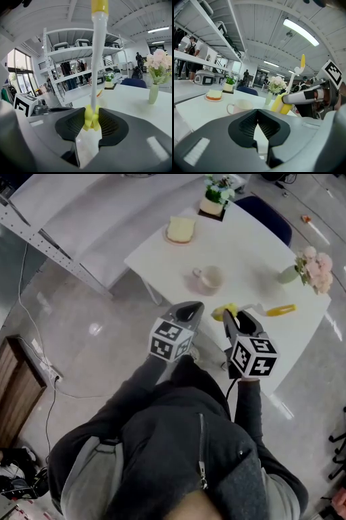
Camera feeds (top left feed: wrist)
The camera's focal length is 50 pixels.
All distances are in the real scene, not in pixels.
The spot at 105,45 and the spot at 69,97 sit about one hundred forty-one centimetres from each other.
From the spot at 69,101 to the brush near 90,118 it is seventy-nine centimetres.
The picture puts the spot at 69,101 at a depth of eighty-one centimetres.
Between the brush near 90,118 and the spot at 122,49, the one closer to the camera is the brush near 90,118.
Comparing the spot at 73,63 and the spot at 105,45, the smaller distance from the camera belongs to the spot at 105,45.
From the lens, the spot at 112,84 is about fifty-two centimetres away.
